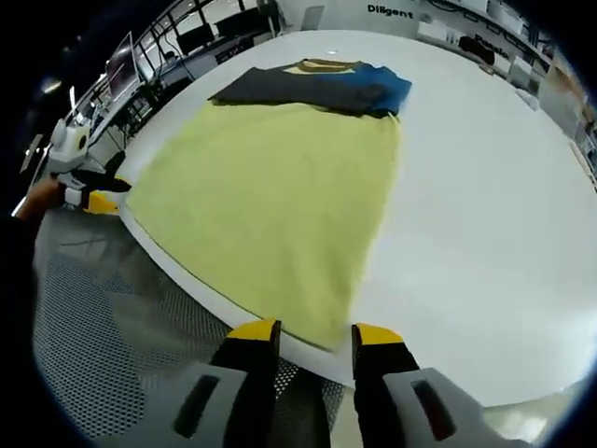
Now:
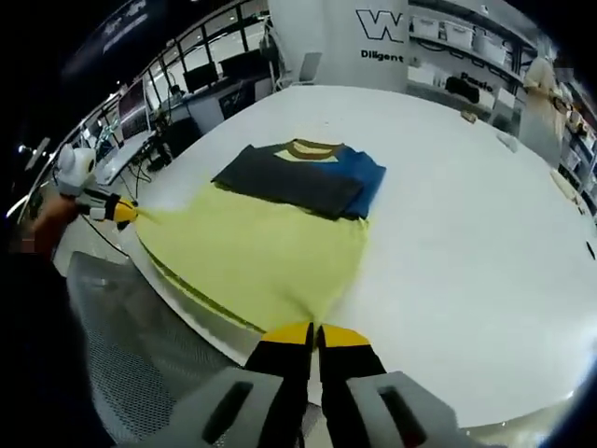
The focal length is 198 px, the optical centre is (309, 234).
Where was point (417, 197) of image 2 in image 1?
[449, 111]
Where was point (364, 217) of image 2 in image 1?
[394, 114]
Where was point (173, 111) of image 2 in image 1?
[167, 75]
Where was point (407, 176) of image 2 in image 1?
[434, 94]
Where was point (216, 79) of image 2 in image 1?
[212, 39]
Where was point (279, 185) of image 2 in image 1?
[288, 90]
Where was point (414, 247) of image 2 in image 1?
[458, 153]
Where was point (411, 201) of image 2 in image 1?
[444, 113]
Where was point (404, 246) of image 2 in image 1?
[447, 150]
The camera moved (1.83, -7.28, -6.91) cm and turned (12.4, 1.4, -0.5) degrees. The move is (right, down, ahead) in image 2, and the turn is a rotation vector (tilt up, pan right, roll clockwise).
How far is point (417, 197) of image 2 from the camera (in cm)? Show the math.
Same point in image 1: (449, 111)
Lens distortion: too large to triangulate
Depth by eye: about 31.3 cm
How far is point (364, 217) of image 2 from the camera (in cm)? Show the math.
Same point in image 1: (394, 114)
Lens distortion: too large to triangulate
Depth by eye: about 28.4 cm
